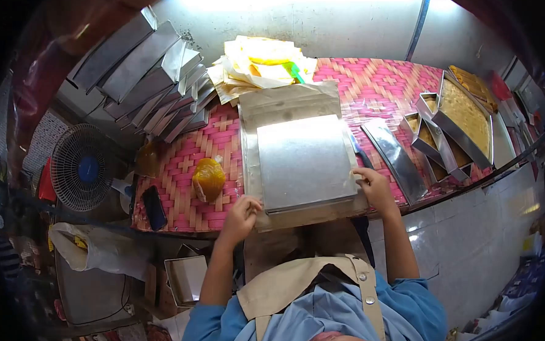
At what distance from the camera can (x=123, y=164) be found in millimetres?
1068

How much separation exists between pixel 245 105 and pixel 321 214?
375 millimetres

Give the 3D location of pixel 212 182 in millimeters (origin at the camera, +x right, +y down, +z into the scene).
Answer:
(-158, 32, 474)

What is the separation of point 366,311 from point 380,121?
53.5 cm

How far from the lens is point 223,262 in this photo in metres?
0.361

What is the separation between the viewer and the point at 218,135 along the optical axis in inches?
23.28

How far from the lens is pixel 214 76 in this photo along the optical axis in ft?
1.830

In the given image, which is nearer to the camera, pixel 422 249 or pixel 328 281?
pixel 328 281

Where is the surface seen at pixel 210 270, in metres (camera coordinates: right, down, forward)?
(-0.140, 0.224, 0.361)

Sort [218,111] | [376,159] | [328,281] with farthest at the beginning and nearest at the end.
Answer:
[218,111] → [376,159] → [328,281]

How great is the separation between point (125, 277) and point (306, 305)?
4.990 feet

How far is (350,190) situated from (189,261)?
2.450 feet

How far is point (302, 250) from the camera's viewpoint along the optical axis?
1.740 feet

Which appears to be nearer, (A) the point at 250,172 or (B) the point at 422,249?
(A) the point at 250,172

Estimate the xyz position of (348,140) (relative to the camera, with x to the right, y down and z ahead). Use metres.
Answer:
(0.218, -0.088, 0.510)

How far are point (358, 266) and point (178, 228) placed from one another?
1.618 ft

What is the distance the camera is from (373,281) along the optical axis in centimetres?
23.4

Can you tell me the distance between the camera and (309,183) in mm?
437

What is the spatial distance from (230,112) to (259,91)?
0.138 metres

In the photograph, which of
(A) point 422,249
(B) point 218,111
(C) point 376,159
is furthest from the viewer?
(A) point 422,249

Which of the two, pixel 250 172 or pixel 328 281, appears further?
pixel 250 172

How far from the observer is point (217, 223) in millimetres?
485

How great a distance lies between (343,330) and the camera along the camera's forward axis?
0.456 feet
